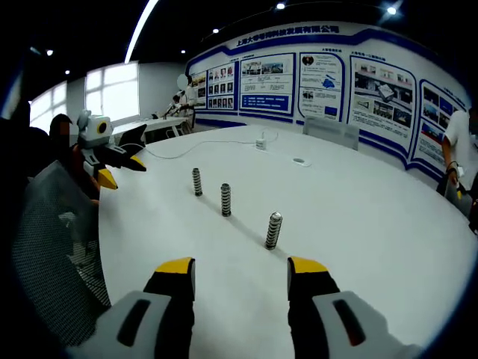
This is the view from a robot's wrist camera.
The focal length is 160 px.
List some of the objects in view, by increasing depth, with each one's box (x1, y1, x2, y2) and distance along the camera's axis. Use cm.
1. metal spring: [265, 212, 282, 250]; 18.0 cm
2. metal spring: [221, 183, 232, 217]; 24.5 cm
3. metal spring: [192, 168, 202, 197]; 29.6 cm
4. gray mesh chair: [302, 117, 359, 150]; 90.2 cm
5. information poster board: [298, 52, 344, 121]; 157.8 cm
6. white table: [113, 117, 187, 139]; 178.5 cm
7. information poster board: [240, 53, 295, 115]; 217.8 cm
8. information poster board: [207, 63, 237, 110]; 291.1 cm
9. information poster board: [191, 71, 206, 109]; 342.0 cm

